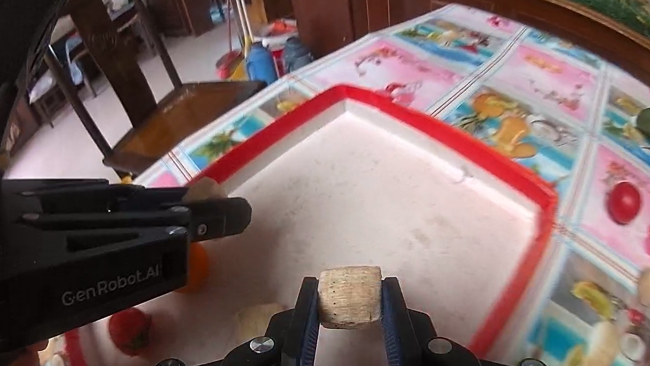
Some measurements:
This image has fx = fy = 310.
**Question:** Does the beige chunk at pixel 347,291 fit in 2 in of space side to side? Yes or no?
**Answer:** Yes.

